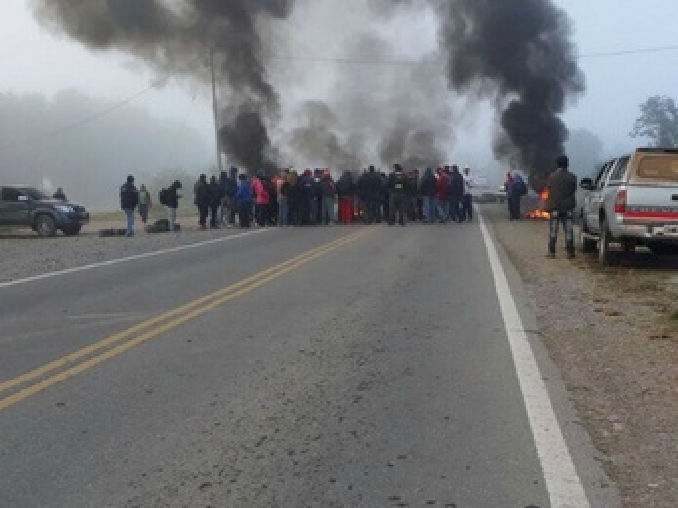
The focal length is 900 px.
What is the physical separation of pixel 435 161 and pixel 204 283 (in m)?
59.4

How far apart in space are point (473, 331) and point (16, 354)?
12.9ft

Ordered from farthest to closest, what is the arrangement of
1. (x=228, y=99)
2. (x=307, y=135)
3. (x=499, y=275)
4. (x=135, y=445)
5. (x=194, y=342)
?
(x=307, y=135) > (x=228, y=99) > (x=499, y=275) > (x=194, y=342) > (x=135, y=445)

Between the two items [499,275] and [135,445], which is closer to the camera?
[135,445]

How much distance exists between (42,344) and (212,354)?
5.54 feet

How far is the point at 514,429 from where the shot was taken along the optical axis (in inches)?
199

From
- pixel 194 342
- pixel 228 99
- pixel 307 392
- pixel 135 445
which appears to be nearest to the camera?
pixel 135 445

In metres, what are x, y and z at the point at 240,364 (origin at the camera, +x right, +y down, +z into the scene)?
(-0.76, 0.85, 6.96)

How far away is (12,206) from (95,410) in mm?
22515

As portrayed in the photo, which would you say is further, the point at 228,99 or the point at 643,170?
the point at 228,99

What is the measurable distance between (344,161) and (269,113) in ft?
68.5

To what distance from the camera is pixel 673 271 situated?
13298 mm

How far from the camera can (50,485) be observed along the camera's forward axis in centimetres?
436

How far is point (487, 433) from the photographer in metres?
4.99

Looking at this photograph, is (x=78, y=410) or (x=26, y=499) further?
(x=78, y=410)

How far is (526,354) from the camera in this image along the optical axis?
7.14 meters

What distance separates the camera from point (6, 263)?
1633 cm

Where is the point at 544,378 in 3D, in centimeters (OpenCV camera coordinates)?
(147, 89, 631)

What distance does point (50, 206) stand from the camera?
2642 centimetres

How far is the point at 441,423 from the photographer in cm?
520

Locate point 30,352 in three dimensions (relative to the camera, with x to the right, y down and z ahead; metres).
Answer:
(-2.56, 0.83, 7.63)

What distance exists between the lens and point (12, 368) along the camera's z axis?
7.00 meters

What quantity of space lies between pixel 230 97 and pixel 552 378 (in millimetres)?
38683
